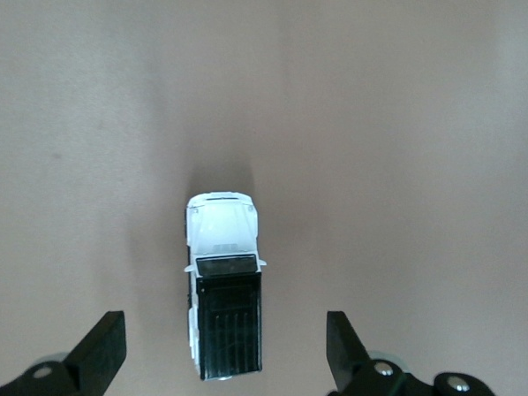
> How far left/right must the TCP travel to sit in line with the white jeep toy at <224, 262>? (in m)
Left: 0.005 m
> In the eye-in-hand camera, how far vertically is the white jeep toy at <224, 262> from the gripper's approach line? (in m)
Up: 0.009 m
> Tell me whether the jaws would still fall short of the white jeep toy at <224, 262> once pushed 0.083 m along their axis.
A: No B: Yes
A
